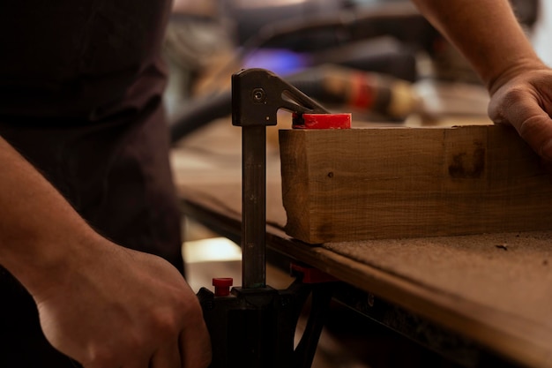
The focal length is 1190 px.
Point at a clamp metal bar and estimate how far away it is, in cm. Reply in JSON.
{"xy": [253, 125], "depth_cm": 102.2}
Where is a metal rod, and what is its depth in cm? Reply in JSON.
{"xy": [254, 206], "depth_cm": 103.0}
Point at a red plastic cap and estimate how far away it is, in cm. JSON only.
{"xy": [325, 121], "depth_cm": 101.7}
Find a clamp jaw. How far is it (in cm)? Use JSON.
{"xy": [266, 99], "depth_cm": 102.2}
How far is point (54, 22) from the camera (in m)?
1.187
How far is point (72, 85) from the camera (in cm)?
125.1
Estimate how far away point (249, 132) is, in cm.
102.6
